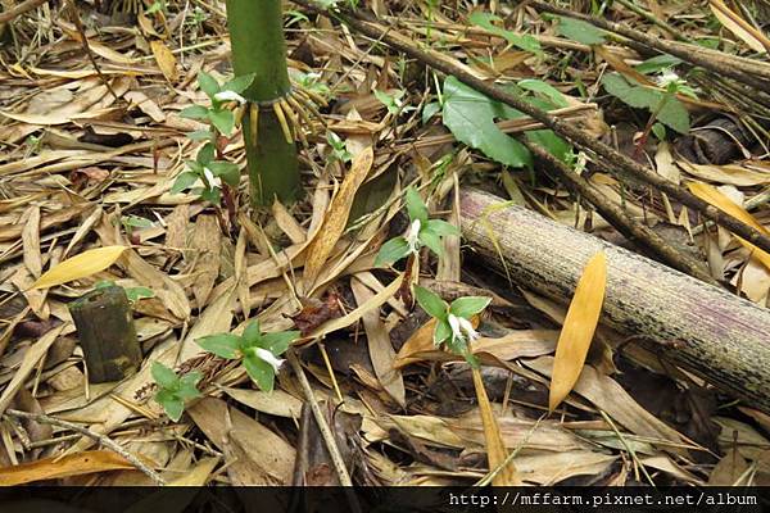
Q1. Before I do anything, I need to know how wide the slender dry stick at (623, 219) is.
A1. 1.8 cm

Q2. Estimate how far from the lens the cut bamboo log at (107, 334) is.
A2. 101.1 cm

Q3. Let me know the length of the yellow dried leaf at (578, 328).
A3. 16.1 cm

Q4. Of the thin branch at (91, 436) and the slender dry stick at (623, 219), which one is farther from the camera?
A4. the slender dry stick

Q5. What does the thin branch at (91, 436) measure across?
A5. 0.5 cm

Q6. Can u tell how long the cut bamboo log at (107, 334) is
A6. 8.7 cm

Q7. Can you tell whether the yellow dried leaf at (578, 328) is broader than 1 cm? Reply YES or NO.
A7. YES

